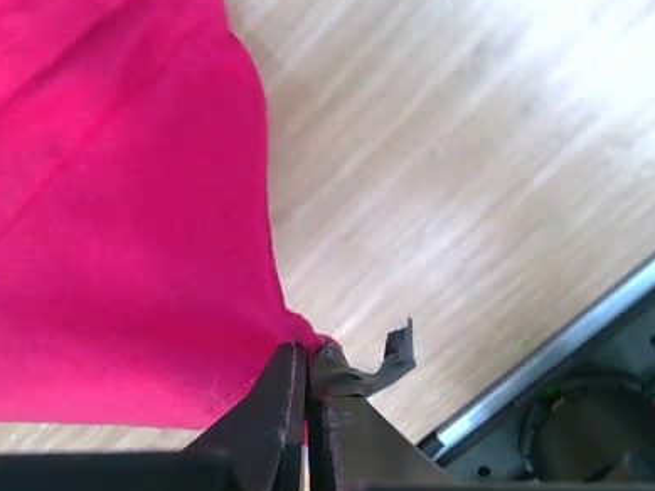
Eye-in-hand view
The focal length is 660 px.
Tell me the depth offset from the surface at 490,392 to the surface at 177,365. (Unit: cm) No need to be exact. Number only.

-4

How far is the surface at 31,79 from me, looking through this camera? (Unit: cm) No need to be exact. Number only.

27

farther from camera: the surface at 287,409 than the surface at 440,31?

no

